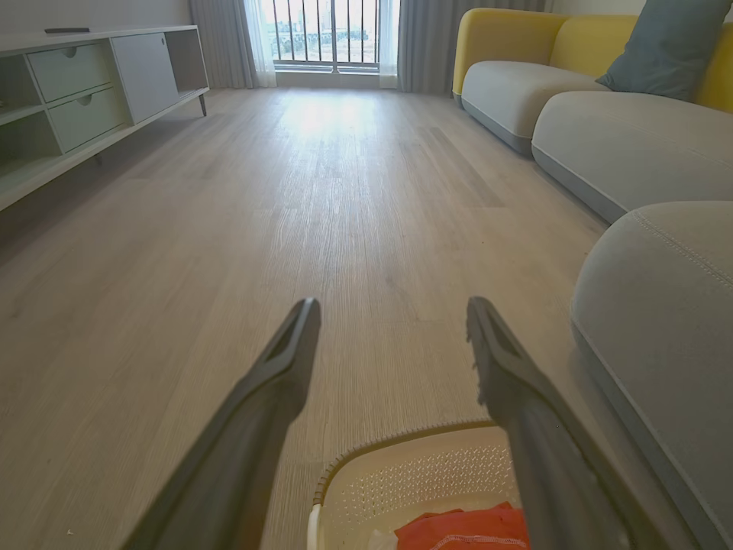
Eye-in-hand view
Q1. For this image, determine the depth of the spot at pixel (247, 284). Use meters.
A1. roughly 0.962 m

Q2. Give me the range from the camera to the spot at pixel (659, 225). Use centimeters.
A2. roughly 49.7 cm

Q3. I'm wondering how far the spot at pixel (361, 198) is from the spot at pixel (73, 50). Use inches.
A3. roughly 39.8 in

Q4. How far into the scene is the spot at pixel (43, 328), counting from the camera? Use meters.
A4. roughly 0.850 m

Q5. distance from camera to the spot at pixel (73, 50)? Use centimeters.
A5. roughly 119.6 cm

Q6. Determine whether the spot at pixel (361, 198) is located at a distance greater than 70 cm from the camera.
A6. yep

